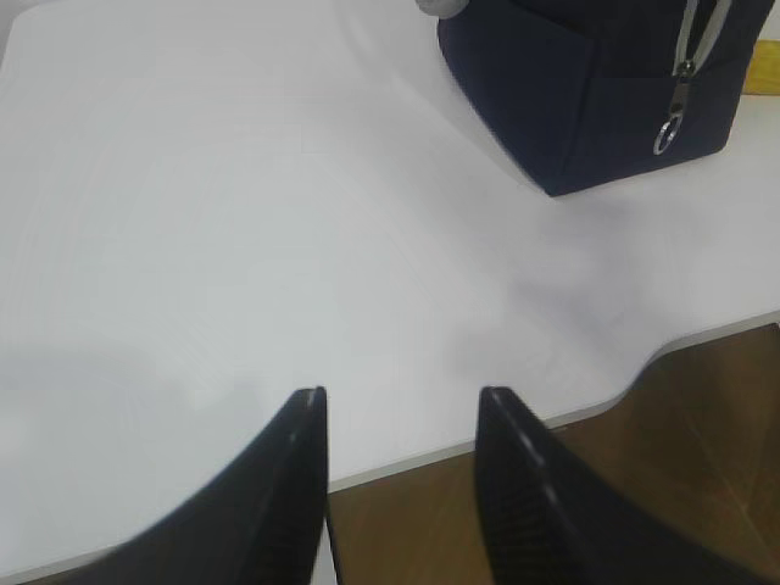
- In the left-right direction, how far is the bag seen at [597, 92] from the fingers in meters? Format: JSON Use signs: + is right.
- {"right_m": 0.12}
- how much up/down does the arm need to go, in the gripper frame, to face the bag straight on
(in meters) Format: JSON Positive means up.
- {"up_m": 0.04}
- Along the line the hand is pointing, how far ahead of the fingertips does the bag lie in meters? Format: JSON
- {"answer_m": 0.28}
